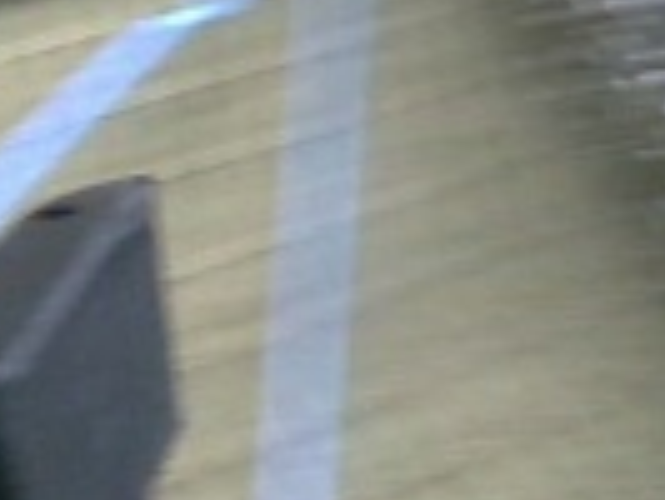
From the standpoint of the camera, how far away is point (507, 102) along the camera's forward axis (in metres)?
0.311

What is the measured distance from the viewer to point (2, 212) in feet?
0.910

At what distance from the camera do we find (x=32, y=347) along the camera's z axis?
0.081m

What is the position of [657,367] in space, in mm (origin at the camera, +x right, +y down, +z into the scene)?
(83, 30, 269)

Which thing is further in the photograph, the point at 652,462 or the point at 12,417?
the point at 652,462

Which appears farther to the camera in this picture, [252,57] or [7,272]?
[252,57]

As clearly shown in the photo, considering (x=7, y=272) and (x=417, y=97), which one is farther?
(x=417, y=97)

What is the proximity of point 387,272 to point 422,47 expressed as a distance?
3.03 inches

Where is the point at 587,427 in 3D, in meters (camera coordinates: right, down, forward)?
(0.062, 0.043, 0.258)

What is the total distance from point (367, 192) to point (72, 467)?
0.209 m

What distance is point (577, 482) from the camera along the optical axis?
0.822ft

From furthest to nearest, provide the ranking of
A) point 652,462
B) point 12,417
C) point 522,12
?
point 522,12 > point 652,462 > point 12,417

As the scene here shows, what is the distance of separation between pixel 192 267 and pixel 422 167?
69mm

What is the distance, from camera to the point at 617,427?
25.9 cm

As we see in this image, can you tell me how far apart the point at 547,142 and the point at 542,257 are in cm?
3.8

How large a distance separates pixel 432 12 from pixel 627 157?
0.238 ft

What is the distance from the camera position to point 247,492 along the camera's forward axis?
24.3 centimetres

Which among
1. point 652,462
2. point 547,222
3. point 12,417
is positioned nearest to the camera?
point 12,417

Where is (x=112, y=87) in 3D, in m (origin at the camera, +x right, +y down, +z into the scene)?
(-0.058, -0.043, 0.302)

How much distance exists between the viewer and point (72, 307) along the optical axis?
0.088 meters

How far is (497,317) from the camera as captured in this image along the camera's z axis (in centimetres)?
27.3

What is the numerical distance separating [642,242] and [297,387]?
10.3cm

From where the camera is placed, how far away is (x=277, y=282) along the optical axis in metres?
0.274
